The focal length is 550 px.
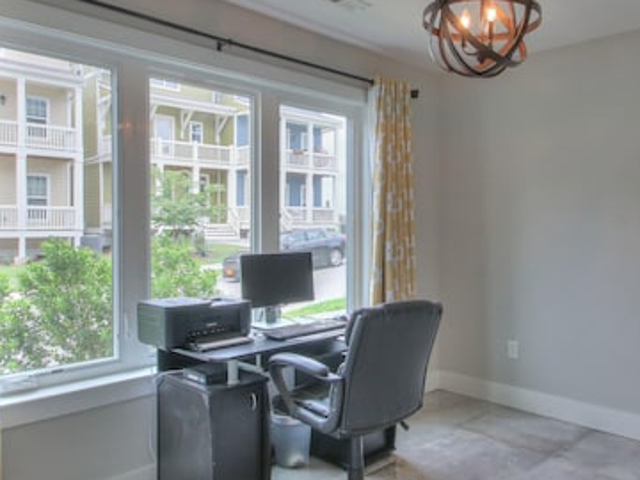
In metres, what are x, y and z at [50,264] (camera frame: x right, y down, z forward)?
(-1.16, 0.10, 2.69)

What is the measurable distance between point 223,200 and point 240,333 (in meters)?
0.79

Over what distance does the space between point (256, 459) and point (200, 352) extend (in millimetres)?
534

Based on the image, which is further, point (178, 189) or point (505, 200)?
point (505, 200)

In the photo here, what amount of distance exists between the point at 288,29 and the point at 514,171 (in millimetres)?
1801

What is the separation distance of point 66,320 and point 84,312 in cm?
8

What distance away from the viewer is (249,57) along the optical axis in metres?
3.15

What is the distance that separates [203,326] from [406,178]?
1.78 metres

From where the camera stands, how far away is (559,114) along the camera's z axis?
350 centimetres

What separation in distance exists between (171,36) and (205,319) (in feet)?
4.58

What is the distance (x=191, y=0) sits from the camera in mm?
2938

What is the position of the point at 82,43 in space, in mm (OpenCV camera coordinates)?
(-1045, -890, 2666)

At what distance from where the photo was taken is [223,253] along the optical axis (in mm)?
3212

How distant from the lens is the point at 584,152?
11.1 feet

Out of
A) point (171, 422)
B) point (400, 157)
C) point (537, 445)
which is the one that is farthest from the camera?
point (400, 157)

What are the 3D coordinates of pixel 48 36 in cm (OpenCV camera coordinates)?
(-115, -89, 259)

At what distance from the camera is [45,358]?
2691 mm

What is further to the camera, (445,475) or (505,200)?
(505,200)

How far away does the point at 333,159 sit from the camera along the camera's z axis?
381 centimetres

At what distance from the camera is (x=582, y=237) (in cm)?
341

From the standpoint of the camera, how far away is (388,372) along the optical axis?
7.55ft

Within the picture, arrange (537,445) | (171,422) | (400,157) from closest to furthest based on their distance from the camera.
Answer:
(171,422) < (537,445) < (400,157)

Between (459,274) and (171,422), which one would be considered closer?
(171,422)
